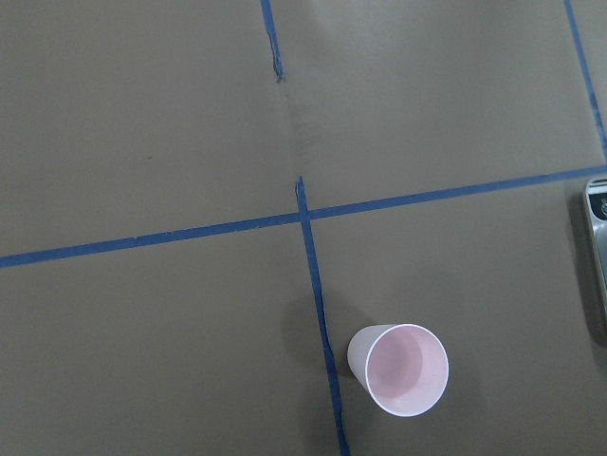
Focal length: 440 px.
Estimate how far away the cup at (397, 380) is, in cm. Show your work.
Actual size ≈ 8.2 cm
Endpoints: (397, 324), (397, 415)
Size in the image = 415 - 324 = 91 px
Depth = focal length * actual size / size in the image = 440 * 8.2 / 91 = 39.6 cm
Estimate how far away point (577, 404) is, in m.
0.451
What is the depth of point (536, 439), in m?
0.442
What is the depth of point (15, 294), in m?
0.376
